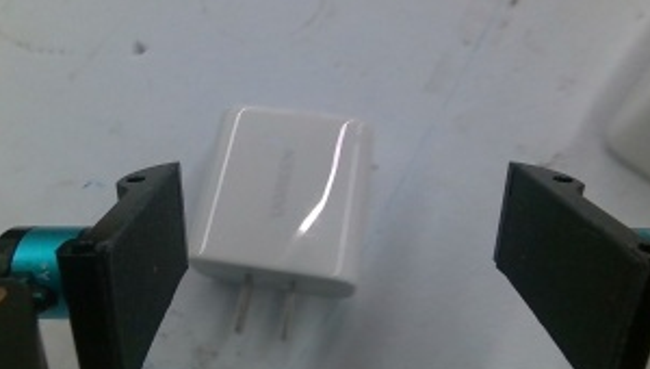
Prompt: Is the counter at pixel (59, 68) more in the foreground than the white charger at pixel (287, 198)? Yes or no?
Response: no

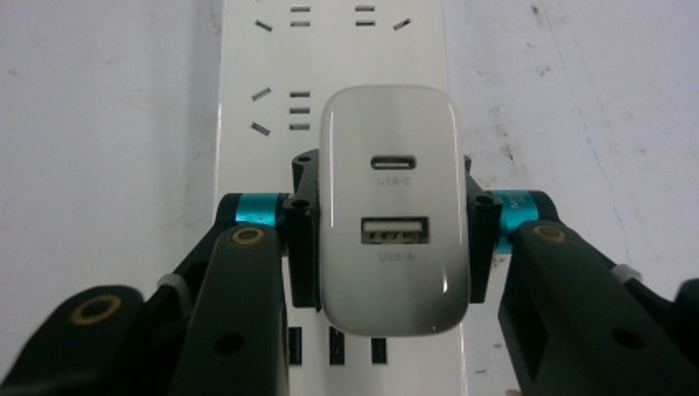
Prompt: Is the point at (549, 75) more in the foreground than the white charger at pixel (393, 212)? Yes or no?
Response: no

